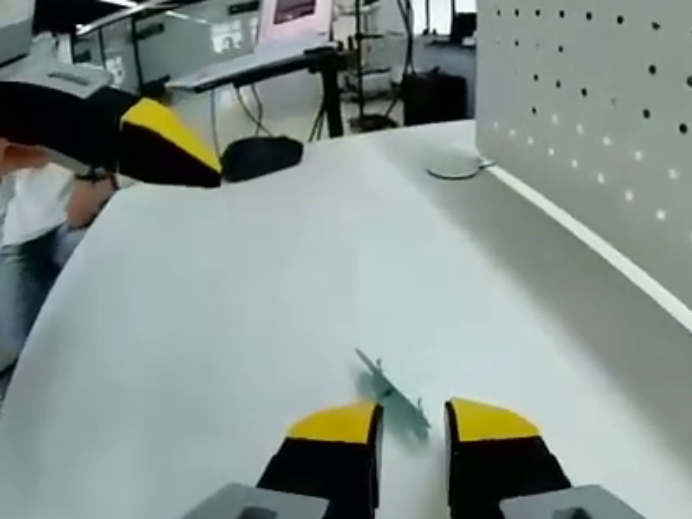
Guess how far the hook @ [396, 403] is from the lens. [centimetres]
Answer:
14.7 centimetres.
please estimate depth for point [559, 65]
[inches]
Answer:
7.5 inches.
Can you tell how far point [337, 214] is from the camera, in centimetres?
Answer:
29.0 centimetres.
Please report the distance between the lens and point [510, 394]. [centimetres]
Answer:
13.9 centimetres.
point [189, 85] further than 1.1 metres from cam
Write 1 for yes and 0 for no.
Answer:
0
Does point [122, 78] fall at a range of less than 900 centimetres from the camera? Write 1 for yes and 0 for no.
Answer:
1
